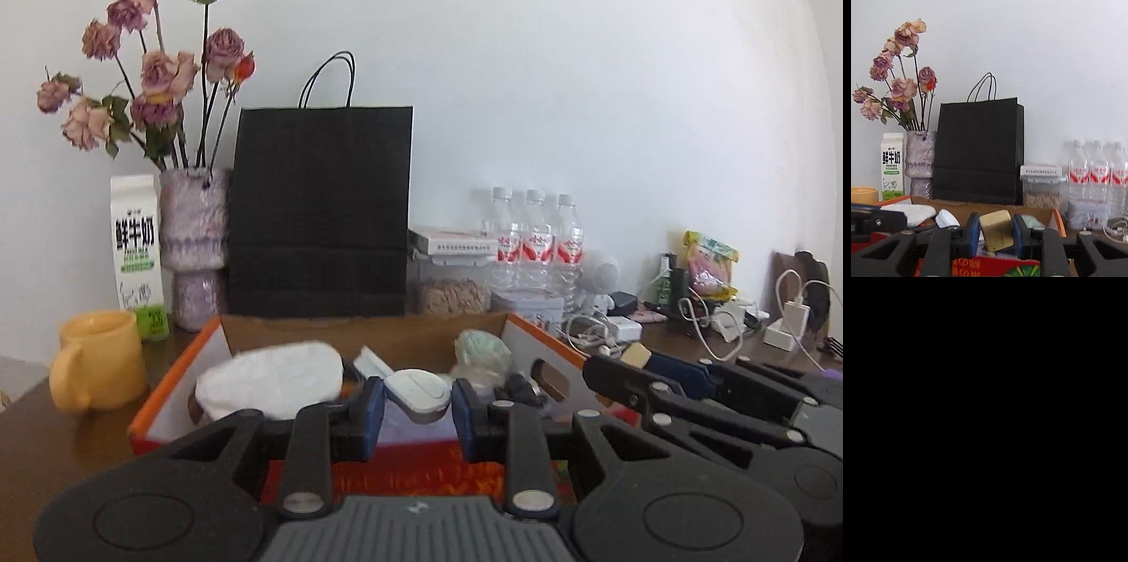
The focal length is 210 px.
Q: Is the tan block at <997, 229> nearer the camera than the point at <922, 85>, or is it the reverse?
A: The tan block at <997, 229>.
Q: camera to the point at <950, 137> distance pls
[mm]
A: ~627mm.
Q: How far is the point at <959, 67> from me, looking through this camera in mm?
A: ~768mm.
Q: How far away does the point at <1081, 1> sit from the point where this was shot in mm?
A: ~644mm.
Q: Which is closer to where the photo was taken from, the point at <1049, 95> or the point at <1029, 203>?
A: The point at <1029, 203>.
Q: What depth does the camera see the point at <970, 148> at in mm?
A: ~601mm.
